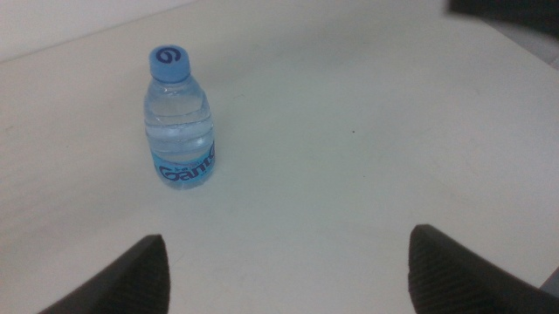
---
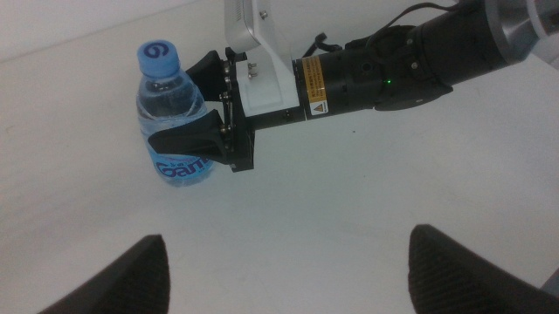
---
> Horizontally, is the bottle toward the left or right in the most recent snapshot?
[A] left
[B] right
A
